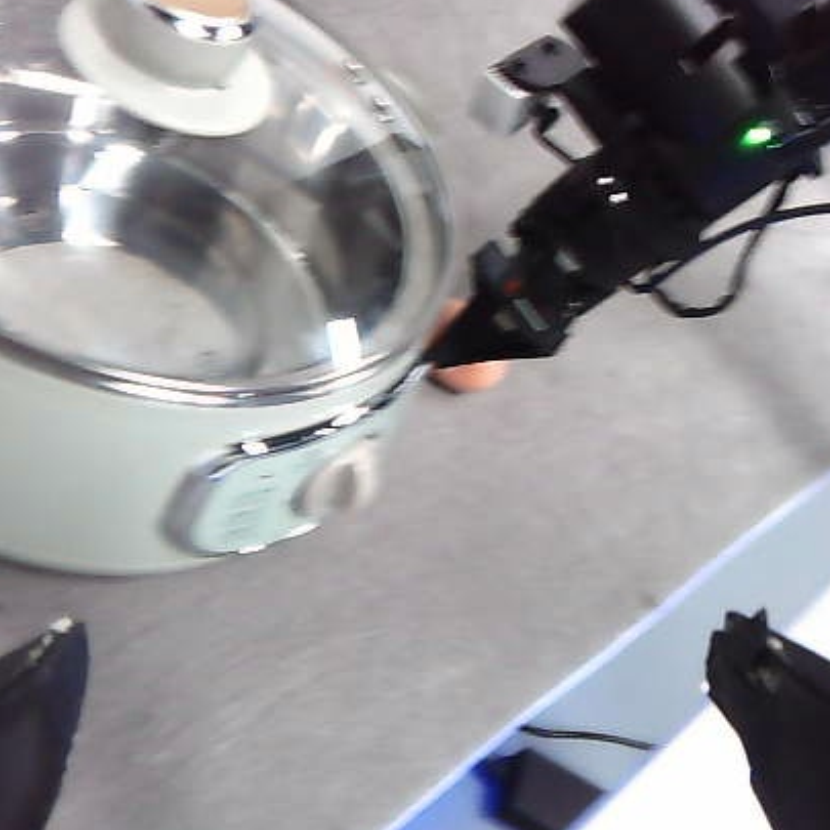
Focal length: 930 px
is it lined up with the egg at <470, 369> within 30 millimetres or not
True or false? false
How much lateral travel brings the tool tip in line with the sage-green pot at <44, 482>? left 119 millimetres
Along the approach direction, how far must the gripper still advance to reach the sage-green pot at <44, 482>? 172 millimetres
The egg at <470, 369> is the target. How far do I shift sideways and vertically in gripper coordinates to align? right 36 millimetres, down 62 millimetres
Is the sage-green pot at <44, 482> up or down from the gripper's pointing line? down
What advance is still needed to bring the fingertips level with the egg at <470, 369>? 387 millimetres
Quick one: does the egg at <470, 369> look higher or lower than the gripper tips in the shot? higher
